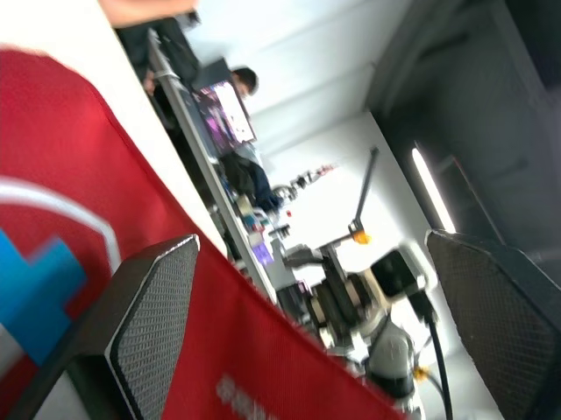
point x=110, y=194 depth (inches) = 4.4
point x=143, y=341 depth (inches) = 2.6
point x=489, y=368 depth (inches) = 2.9
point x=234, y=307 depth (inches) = 5.2
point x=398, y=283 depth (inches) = 11.9
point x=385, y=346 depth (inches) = 14.9
